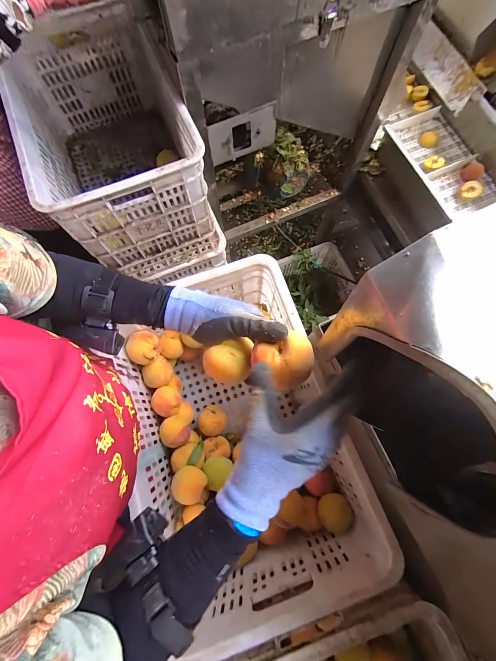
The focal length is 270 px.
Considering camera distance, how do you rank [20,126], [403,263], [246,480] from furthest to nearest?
[20,126] > [246,480] > [403,263]

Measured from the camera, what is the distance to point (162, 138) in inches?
38.18

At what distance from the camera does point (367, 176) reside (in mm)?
1131

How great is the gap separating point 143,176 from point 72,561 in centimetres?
60.0

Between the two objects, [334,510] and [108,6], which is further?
[108,6]

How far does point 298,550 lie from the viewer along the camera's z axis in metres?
0.488

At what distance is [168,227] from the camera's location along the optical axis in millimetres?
725

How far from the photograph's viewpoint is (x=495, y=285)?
0.169m

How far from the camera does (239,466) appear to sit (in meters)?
0.255

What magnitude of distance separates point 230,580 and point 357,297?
550mm

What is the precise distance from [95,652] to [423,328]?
0.351 m

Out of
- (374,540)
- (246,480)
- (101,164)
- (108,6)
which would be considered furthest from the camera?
(101,164)

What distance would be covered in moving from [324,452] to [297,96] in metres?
0.893

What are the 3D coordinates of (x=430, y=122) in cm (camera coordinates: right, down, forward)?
(78.4, -89.4, 121.5)

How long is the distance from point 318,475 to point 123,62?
1162 millimetres

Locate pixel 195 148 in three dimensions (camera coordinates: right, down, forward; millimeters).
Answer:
(-109, -379, 580)

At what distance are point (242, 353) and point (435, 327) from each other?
0.219m

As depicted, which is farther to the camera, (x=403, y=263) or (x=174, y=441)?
(x=174, y=441)

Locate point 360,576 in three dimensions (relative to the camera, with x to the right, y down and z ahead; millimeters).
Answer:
(160, 352, 384)

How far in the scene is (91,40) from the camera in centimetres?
71.7

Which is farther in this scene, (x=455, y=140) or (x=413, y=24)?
(x=455, y=140)

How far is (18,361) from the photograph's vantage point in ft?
0.591

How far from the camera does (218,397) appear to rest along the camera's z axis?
698mm
